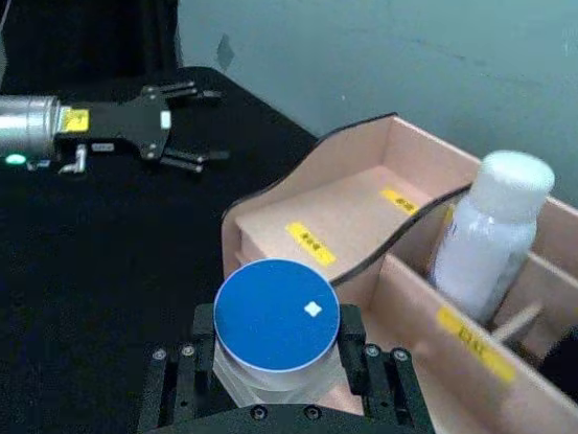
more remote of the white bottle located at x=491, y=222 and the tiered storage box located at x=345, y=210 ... The tiered storage box.
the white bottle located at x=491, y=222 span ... 9.8 centimeters.
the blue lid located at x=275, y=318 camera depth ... 15.2 centimeters.
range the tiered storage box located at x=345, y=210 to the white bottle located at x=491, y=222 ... 14.3 centimeters.
